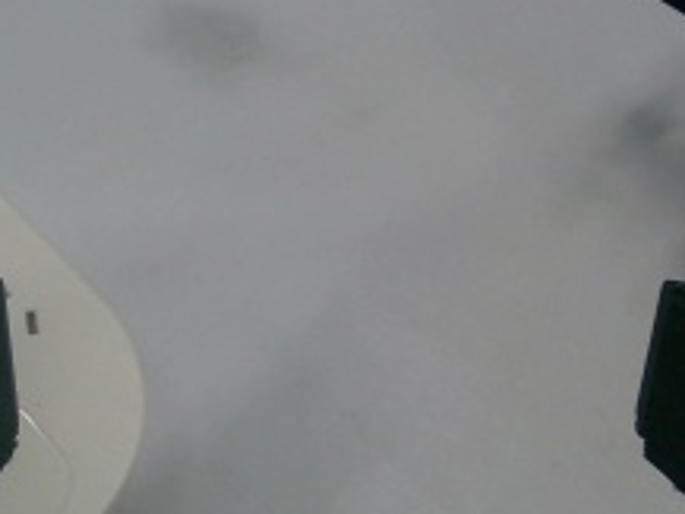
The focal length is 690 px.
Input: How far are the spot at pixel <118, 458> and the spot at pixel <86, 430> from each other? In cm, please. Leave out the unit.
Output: 1.1
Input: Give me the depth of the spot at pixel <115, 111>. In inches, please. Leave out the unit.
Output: 11.2
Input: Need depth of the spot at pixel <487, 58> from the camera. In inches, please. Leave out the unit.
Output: 16.7
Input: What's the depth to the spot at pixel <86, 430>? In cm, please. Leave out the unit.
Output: 16.6
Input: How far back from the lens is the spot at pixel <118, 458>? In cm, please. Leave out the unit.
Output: 16.5
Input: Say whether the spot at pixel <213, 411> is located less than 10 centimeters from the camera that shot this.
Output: no
